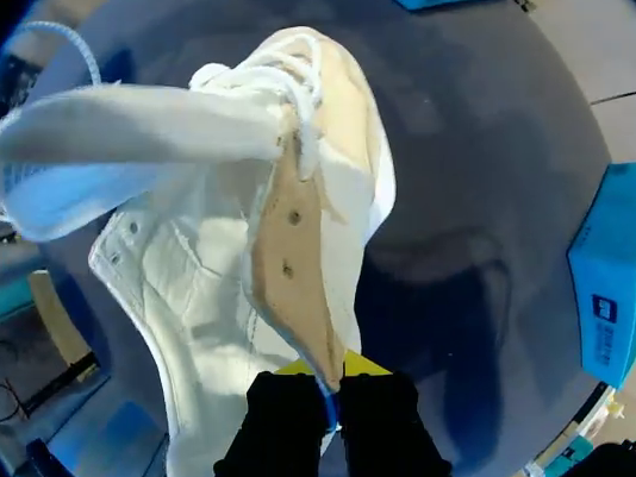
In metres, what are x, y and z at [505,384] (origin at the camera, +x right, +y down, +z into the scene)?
(0.285, 0.220, 0.253)

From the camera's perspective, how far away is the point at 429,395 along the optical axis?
248mm

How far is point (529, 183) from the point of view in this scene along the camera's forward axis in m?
0.228

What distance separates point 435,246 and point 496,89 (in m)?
0.230

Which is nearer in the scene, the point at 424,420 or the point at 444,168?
the point at 444,168

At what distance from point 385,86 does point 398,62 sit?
41mm

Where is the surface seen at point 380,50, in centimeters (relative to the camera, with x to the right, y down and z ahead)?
(6.4, -21.0, 21.3)

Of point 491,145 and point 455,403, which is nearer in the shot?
point 491,145

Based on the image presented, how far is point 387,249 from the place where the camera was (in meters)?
0.231

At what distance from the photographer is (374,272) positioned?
0.233 meters

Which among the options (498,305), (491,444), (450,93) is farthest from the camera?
(491,444)

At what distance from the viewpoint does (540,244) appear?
235 mm

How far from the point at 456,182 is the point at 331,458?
39.4 cm

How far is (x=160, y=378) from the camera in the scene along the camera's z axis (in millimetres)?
237

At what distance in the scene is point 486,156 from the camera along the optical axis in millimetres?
225

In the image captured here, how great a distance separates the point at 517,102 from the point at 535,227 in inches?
6.78

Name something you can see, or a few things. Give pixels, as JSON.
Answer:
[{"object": "shoe", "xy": [234, 250]}]

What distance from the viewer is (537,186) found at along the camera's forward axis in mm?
228
